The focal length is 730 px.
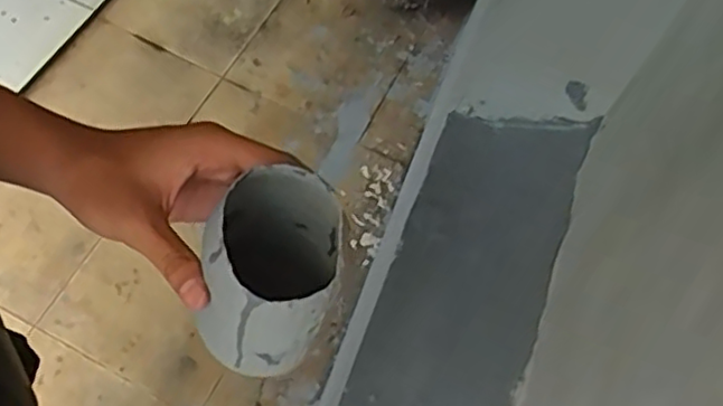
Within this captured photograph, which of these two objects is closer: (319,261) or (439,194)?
(319,261)

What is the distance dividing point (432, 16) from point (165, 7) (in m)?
0.687

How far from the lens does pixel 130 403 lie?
4.526 feet

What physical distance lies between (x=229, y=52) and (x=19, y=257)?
0.698m

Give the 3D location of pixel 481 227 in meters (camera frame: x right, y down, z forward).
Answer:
(0.130, 0.027, 0.832)

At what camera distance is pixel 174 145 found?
382 millimetres

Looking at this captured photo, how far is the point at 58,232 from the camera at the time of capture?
150.5cm

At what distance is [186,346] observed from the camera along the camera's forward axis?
1.420 meters

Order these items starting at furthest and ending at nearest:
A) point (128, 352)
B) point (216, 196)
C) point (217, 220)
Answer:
point (128, 352), point (216, 196), point (217, 220)

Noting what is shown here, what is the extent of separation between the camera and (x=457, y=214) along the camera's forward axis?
84.6 cm

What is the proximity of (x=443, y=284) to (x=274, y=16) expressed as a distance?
1219 mm

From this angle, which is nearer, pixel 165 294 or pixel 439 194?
pixel 439 194

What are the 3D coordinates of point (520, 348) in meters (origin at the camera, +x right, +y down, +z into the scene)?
(0.154, 0.143, 0.743)

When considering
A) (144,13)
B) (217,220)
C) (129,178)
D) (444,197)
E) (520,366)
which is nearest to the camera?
(217,220)

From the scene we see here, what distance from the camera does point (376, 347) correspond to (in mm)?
748

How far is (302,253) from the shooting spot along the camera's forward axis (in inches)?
16.72

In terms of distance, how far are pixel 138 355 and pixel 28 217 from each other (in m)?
0.396

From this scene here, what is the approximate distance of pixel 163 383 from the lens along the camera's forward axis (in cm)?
139.9

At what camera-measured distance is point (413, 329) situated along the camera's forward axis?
758 millimetres

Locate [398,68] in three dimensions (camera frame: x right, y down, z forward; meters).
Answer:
(0.090, -0.341, 1.876)

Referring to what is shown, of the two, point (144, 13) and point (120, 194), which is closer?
point (120, 194)

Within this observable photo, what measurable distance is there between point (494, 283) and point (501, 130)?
20.9cm

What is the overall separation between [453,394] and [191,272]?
42.9cm
